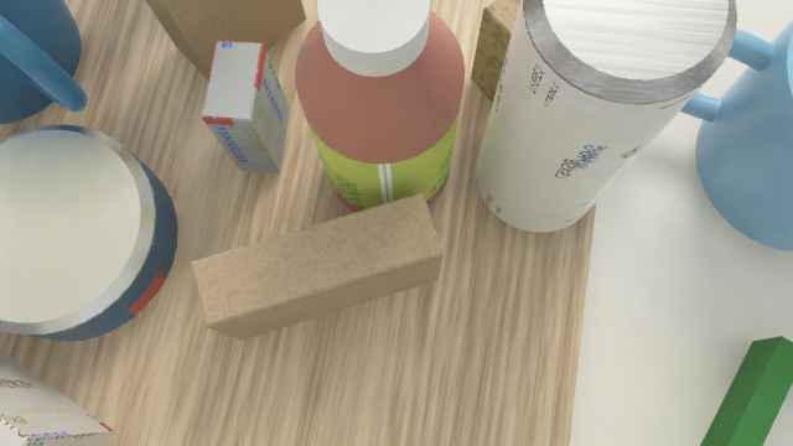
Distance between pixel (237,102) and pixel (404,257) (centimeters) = 8.3
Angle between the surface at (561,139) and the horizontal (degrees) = 90
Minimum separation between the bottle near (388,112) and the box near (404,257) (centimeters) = 0.6
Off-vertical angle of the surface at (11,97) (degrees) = 8
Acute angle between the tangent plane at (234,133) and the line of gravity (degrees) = 0
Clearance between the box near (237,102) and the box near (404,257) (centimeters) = 4.3
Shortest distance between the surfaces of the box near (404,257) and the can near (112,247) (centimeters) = 2.5
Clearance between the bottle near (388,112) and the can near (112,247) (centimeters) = 6.7
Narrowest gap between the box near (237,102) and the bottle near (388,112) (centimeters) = 2.0
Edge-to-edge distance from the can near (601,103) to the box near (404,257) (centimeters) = 2.9
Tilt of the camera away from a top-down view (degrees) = 15
